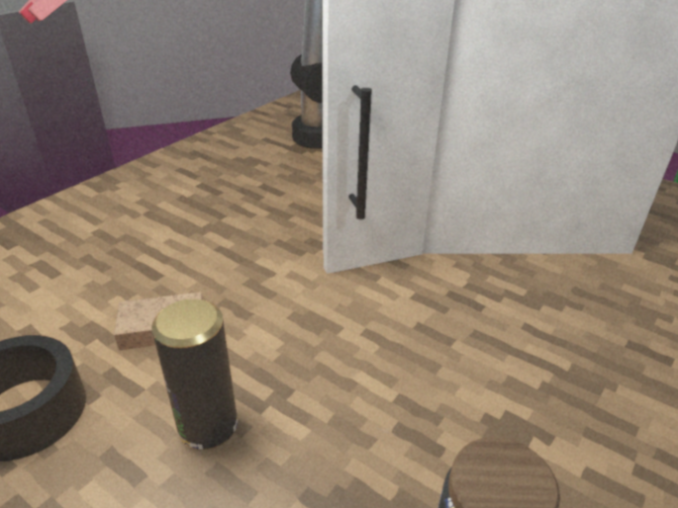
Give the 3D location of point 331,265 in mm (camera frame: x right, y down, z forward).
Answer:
(-10, 14, 684)

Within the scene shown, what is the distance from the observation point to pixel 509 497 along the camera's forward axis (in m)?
0.300

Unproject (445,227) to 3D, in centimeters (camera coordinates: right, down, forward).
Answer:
(13.6, -3.3, 70.8)

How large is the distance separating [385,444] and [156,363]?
245 millimetres

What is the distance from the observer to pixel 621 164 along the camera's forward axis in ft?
2.167

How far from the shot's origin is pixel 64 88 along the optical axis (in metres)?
1.835

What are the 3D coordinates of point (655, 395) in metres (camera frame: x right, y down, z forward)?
(0.313, 0.141, 0.544)

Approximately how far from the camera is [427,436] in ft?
1.654

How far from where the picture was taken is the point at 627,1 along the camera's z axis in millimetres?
553

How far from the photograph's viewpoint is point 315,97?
3.031ft

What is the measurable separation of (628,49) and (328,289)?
41.7cm

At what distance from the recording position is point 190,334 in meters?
0.417

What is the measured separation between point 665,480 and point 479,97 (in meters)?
0.410

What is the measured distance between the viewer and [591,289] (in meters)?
0.678

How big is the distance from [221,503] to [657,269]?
597 millimetres

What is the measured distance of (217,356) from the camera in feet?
1.429
